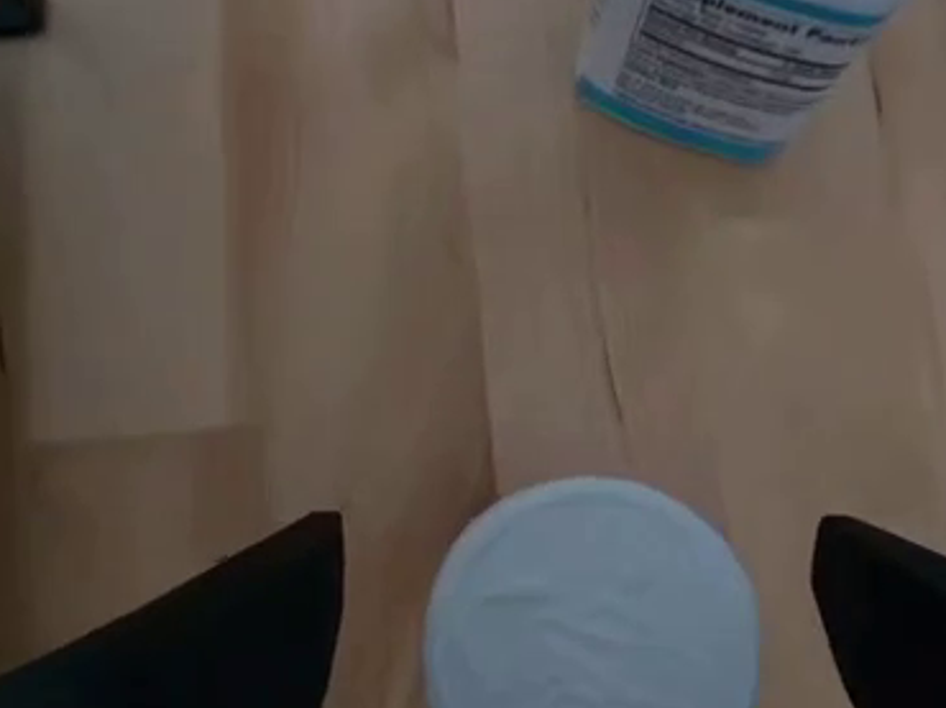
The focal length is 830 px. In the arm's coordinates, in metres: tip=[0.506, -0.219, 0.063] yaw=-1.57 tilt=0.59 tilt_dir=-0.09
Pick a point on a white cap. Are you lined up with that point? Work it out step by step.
White cap: pixel (589, 627)
Spot straight below the gripper: (596, 561)
Gap right in the picture ≈ -0.004 m
Gap up in the picture ≈ -0.009 m
Picture right, in the arm's axes = (cos(yaw), sin(yaw)) = (cos(-1.57), sin(-1.57)) = (0.001, -1.000)
Picture up, in the arm's axes = (-sin(yaw), cos(yaw)) = (1.000, 0.001)
Move = gap right * picture right + gap up * picture up = -0.004 * (0.001, -1.000) + (-0.009) * (1.000, 0.001) = (-0.009, 0.004) m
New position = tip + move = (0.506, -0.219) + (-0.009, 0.004) = (0.497, -0.215) m
Distance to move = sqrt((-0.009)^2 + 0.004^2) = 0.010 m
Lined up (within 0.02 m)? 0.010 < 0.02, so yes
